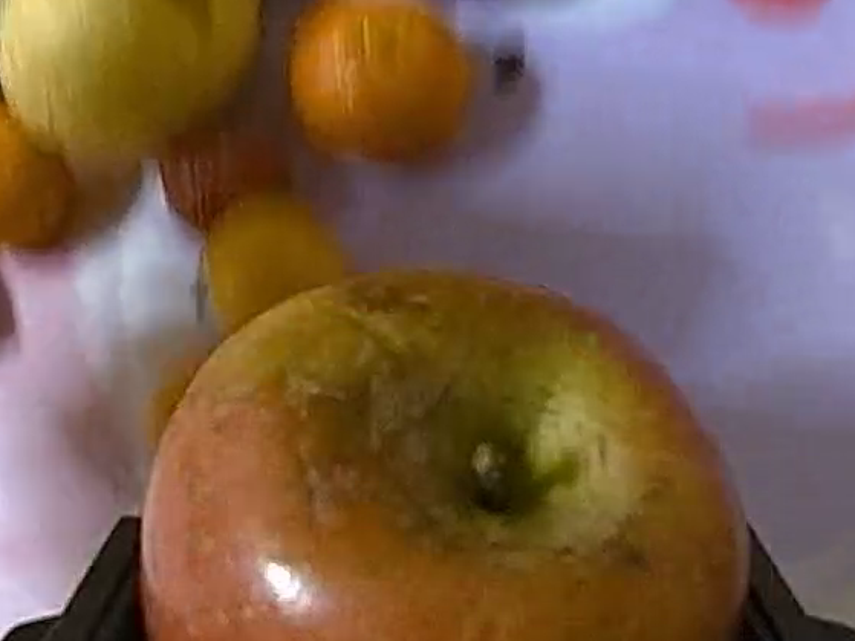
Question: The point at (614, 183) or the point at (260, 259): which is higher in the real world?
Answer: The point at (260, 259).

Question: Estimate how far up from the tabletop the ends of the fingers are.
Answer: 7.2 cm.

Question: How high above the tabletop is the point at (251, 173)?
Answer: 2.3 cm.

